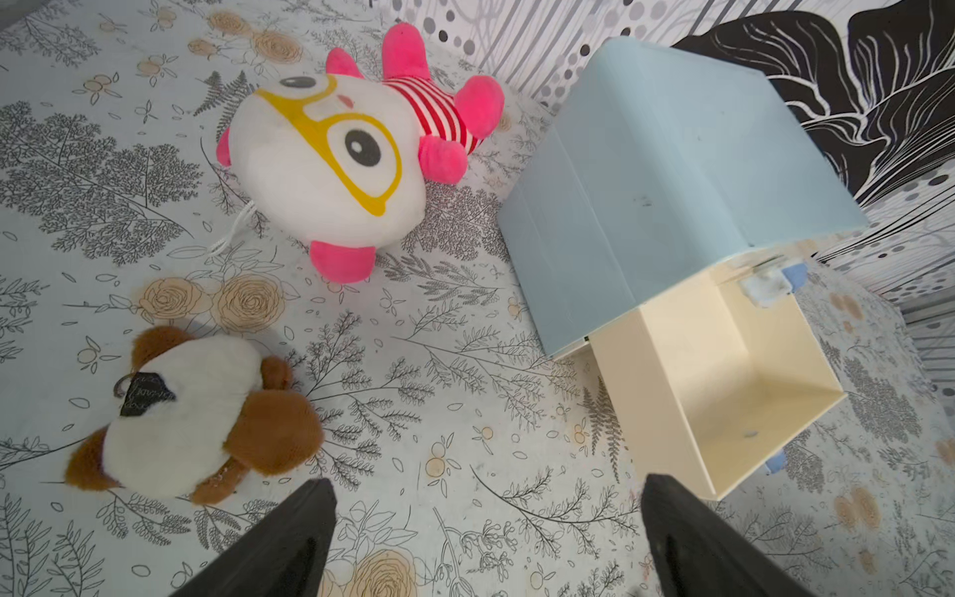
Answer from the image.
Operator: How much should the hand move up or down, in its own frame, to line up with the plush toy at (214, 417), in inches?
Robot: Down 1.3 in
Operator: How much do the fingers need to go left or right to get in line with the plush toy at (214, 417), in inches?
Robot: Left 5.2 in
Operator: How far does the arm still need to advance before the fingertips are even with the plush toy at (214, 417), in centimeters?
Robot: 5.9 cm
